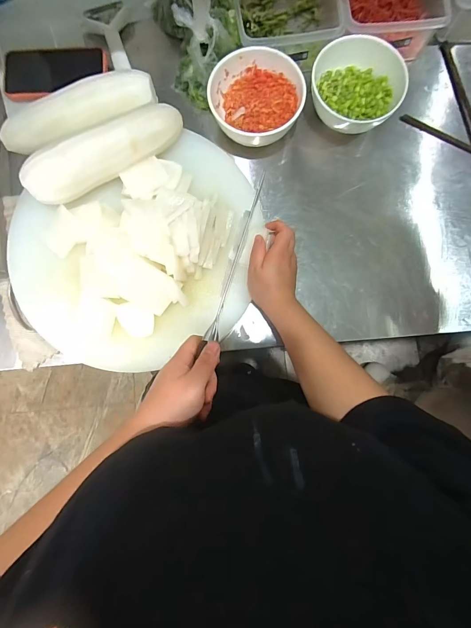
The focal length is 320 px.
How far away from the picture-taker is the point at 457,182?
50.8 cm

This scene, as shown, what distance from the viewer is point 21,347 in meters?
0.478

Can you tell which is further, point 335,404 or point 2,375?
point 2,375

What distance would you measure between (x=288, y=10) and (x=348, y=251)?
0.426 m

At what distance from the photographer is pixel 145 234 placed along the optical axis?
1.404ft

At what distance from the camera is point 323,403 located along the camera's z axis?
357 mm

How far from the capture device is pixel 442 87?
1.706 ft

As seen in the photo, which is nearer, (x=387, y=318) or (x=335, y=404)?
(x=335, y=404)

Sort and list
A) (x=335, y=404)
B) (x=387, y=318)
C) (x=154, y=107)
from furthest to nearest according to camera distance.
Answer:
(x=387, y=318) → (x=154, y=107) → (x=335, y=404)

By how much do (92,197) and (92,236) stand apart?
0.060 meters

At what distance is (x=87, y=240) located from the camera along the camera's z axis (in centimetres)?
46.3

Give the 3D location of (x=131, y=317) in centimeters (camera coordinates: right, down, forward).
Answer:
(-14.3, 0.5, 44.0)

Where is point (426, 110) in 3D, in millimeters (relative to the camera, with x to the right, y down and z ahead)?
(311, -332, 522)

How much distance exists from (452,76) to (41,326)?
0.762 meters

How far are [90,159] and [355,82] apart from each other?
408 mm

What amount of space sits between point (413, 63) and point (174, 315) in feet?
1.896

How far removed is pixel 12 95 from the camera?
0.524 metres

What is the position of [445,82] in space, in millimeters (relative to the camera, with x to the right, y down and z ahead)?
(342, -377, 520)

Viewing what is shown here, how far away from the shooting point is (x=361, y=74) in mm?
494

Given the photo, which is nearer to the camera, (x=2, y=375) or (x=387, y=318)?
(x=387, y=318)

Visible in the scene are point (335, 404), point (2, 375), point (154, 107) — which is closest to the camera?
point (335, 404)

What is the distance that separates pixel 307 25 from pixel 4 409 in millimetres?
1580

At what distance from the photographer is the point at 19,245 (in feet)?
1.540
